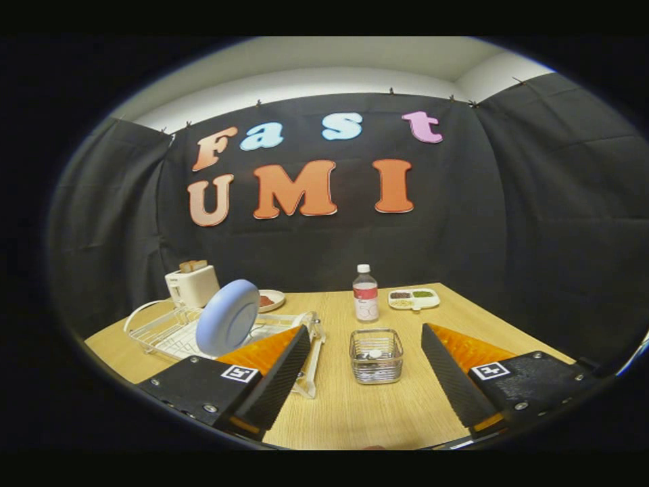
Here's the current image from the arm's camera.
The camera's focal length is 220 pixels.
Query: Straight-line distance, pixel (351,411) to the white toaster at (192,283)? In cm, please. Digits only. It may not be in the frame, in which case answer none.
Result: 64.6
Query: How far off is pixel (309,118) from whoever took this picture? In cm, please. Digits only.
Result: 83.8
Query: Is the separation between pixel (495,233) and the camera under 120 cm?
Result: yes
